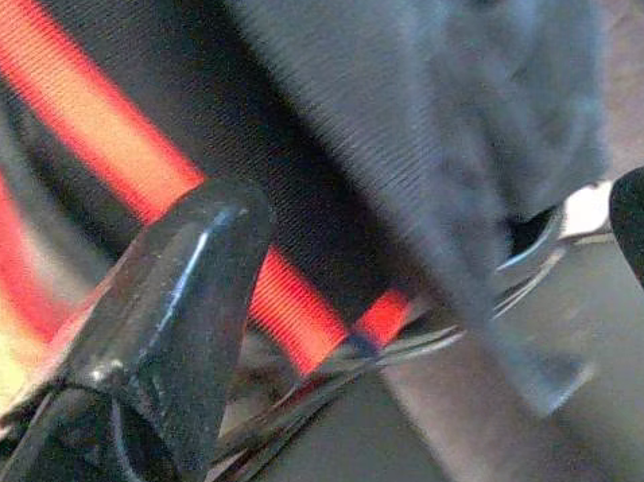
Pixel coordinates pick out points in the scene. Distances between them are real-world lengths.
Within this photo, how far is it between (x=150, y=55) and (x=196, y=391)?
7.6 cm

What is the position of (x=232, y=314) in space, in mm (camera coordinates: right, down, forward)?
(-13, 11, 82)

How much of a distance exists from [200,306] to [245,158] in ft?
0.186

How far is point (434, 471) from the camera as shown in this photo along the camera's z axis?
23.17 inches

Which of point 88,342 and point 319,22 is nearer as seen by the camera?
point 88,342

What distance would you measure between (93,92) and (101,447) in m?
0.079

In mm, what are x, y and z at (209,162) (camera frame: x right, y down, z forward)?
(-24, -17, 120)

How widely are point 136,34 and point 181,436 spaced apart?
8.4 cm

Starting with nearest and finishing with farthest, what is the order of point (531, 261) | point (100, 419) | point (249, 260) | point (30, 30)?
point (100, 419) < point (249, 260) < point (30, 30) < point (531, 261)

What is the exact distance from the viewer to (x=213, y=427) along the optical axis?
78 millimetres

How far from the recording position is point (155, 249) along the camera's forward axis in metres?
0.071

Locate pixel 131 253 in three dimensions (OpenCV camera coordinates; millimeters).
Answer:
(-25, 2, 72)

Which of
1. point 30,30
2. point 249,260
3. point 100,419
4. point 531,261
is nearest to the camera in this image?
point 100,419

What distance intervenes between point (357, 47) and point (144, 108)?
47 millimetres

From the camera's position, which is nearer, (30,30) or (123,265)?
(123,265)

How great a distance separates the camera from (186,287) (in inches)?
2.65

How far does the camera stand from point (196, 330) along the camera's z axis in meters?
0.070

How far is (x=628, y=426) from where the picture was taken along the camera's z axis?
1.282 feet

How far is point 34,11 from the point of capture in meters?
0.108

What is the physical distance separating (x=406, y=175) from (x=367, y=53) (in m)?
0.026

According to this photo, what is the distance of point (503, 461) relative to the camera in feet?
1.971

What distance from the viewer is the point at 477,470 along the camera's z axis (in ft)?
1.967

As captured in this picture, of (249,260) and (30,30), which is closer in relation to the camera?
(249,260)
